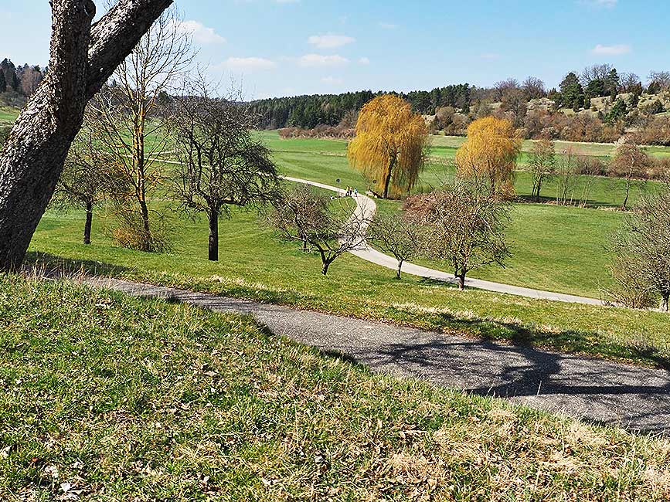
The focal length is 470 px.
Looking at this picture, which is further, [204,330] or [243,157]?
[243,157]

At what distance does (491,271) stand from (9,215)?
3577 centimetres

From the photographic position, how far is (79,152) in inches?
901

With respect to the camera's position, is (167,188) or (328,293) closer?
(328,293)

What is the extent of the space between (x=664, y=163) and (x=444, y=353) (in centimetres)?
8464

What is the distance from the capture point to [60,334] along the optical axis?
17.5 ft

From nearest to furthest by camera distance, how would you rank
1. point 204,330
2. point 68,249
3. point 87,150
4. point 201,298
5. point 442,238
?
point 204,330 → point 201,298 → point 68,249 → point 87,150 → point 442,238

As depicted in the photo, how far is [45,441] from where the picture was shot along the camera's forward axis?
12.4 ft

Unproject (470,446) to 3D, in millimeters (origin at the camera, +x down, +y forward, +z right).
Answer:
(1717, 4125, 1191)

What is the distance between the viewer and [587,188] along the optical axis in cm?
7573

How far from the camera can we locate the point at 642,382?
696 cm

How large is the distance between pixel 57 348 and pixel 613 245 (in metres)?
36.4

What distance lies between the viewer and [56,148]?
6660 mm

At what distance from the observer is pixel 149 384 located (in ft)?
15.3

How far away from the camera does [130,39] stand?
6580 millimetres

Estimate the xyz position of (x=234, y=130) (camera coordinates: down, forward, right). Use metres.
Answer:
(-5.89, 23.23, -4.92)

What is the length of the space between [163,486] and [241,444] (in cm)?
69

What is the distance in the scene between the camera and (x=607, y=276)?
37.9 meters

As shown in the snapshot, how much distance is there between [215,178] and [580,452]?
21965 millimetres

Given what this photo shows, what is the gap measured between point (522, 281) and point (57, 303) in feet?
113

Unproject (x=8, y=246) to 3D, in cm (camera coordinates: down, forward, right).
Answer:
(-6, 697, -475)

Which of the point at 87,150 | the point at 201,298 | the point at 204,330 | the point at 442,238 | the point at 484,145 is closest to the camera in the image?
the point at 204,330
